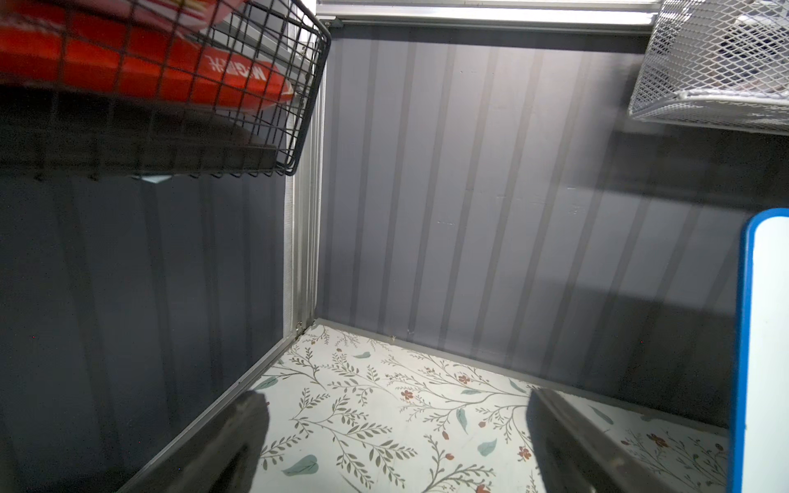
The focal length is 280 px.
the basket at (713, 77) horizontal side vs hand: right
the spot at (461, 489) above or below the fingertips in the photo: below
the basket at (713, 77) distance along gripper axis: 8.2 in
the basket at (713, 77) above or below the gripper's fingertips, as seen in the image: above
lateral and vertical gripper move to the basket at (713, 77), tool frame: 10.7 in to the right, 4.0 in up
